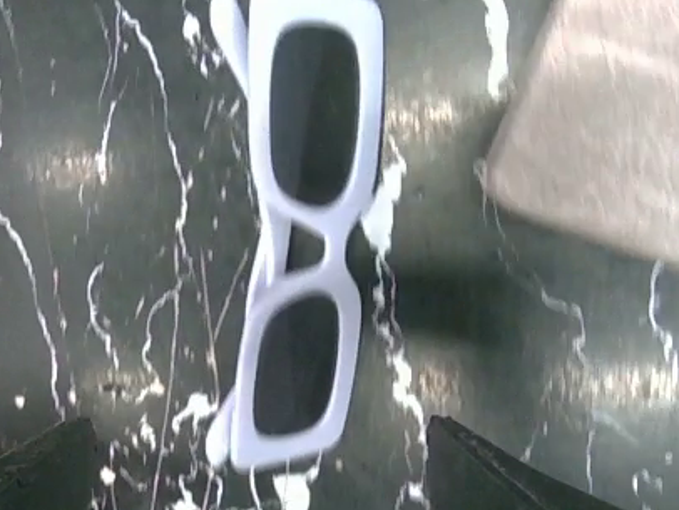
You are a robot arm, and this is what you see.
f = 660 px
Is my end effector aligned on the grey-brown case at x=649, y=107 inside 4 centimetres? no
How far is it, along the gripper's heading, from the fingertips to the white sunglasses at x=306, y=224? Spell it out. seven centimetres
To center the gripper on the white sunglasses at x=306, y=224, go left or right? right
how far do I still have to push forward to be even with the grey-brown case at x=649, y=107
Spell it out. six centimetres
